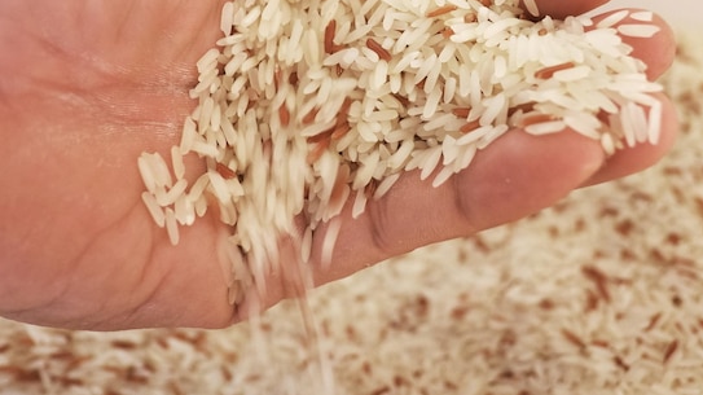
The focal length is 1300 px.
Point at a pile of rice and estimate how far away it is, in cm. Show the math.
Position in the image: (383, 71)
Edge pixels: (139, 161), (647, 13)
Size in pixels = √((647 − 139)² + (161 − 13)²) = 529 px
Physical size ≈ 9.8 cm
Distance = focal length × physical size / size in pixels = 1300 × 9.8 / 529 = 24.1 cm
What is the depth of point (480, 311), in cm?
29.9
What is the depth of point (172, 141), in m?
0.241
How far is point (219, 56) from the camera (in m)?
0.246
